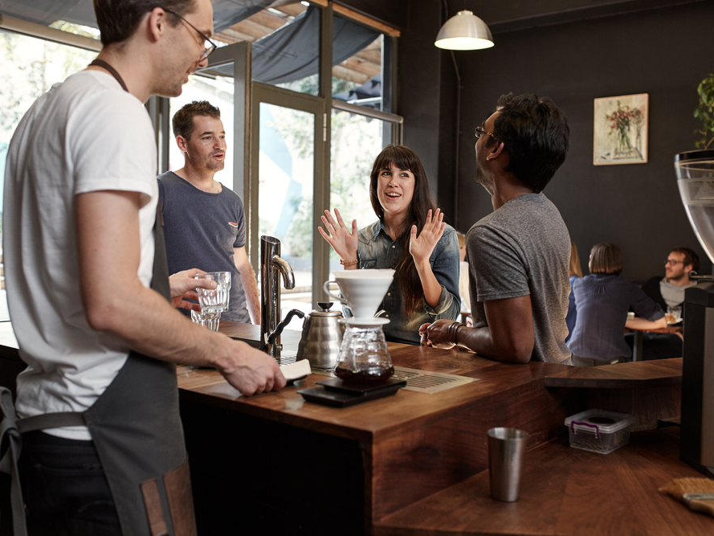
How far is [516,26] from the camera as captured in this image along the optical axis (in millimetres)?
6120

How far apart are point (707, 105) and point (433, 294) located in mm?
3907

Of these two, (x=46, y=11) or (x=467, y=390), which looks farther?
(x=46, y=11)

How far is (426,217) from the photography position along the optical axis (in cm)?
268

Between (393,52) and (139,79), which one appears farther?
(393,52)

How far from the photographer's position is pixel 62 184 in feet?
3.31

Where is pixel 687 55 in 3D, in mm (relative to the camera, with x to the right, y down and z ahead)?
(2805, -1804, 5491)

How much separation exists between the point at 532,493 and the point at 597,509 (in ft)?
0.40

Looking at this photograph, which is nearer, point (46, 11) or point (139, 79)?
point (139, 79)

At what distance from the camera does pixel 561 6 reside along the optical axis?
5.70 metres

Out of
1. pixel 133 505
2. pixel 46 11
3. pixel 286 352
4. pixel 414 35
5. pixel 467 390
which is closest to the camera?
pixel 133 505

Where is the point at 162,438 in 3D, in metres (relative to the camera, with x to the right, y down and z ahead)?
(-0.34, 0.30, 1.14)

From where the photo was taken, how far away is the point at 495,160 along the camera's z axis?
5.74ft

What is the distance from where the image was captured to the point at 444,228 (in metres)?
2.56

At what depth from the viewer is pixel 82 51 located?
13.4ft

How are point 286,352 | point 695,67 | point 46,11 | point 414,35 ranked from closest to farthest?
point 286,352, point 46,11, point 695,67, point 414,35

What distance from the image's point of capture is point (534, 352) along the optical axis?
5.63 ft

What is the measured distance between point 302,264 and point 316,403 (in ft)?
14.5

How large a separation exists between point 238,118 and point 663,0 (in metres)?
3.75

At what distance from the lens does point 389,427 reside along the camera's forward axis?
1097 mm

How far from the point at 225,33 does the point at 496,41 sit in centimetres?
288

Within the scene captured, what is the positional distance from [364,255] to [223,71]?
222cm

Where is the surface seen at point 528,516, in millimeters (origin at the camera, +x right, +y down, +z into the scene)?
(303, 437, 1142)
